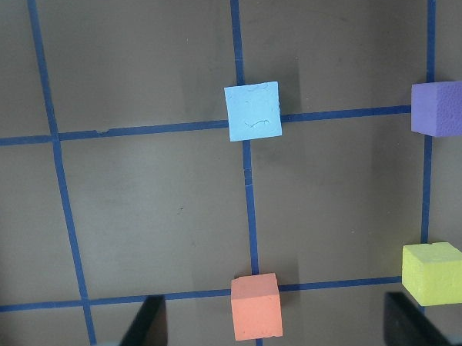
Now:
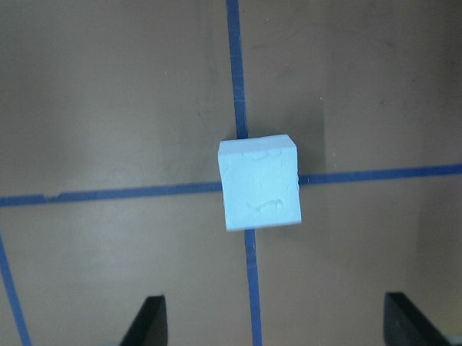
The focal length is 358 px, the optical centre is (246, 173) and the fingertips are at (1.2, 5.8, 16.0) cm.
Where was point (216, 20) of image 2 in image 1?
[222, 3]
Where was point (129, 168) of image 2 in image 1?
[160, 111]
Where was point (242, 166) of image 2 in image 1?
[240, 95]
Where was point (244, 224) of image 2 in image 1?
[243, 138]
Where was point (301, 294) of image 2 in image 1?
[286, 208]
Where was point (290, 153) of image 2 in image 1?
[273, 85]
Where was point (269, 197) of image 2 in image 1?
[259, 118]
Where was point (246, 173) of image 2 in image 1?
[243, 100]
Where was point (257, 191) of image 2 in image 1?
[251, 113]
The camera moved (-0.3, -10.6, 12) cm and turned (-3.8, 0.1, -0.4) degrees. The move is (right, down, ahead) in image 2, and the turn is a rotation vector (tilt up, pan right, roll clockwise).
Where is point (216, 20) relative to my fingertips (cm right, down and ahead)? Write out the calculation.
Match in image 1: (222, 3)
Lens distortion: small
Corrected for the turn = (222, 3) rotated by (3.8, -0.1, 0.4) degrees = (222, -27)
Disparity in y = -27 - 20 = -47 px
Pixels from centre = -27 - 173 = -200 px
Depth = (focal length * move down - pixels from centre * move ahead) / disparity = (358 * (-10.6) - (-200) * 12) / (-47) = (-3794.8 - (-2400)) / (-47) = -1394.8 / (-47) = 29.7 cm
Right of the camera = (x - centre x) * depth / focal length = (216 - 246) * 29.7 / 358 = -2.5 cm
Down from the camera = (y - centre y) * depth / focal length = (20 - 173) * 29.7 / 358 = -12.7 cm
From the fingertips = (right, down, depth) - fingertips = (-2.5, -12.7, 29.7) - (1.2, 5.8, 16.0) = (-3.7, -18.5, 13.7) cm
Would closing now pinch that exact spot? no
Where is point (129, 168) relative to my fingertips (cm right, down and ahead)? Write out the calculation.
Match in image 1: (160, 111)
Lens distortion: small
Corrected for the turn = (160, 111) rotated by (3.8, -0.1, 0.4) degrees = (159, 86)
Disparity in y = 86 - 168 = -82 px
Pixels from centre = 86 - 173 = -87 px
Depth = (focal length * move down - pixels from centre * move ahead) / disparity = (358 * (-10.6) - (-87) * 12) / (-82) = (-3794.8 - (-1044)) / (-82) = -2750.8 / (-82) = 33.5 cm
Right of the camera = (x - centre x) * depth / focal length = (129 - 246) * 33.5 / 358 = -10.9 cm
Down from the camera = (y - centre y) * depth / focal length = (168 - 173) * 33.5 / 358 = -0.5 cm
From the fingertips = (right, down, depth) - fingertips = (-10.9, -0.5, 33.5) - (1.2, 5.8, 16.0) = (-12.1, -6.3, 17.5) cm
Would closing now pinch that exact spot? no
